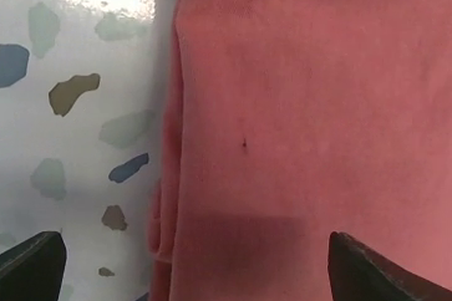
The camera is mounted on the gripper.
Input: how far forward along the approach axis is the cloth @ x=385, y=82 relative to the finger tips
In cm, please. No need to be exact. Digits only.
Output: 6
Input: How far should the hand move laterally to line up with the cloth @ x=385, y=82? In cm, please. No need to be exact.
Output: 7 to the right
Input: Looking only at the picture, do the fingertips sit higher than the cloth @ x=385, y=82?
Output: no
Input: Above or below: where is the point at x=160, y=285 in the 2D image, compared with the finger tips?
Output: below
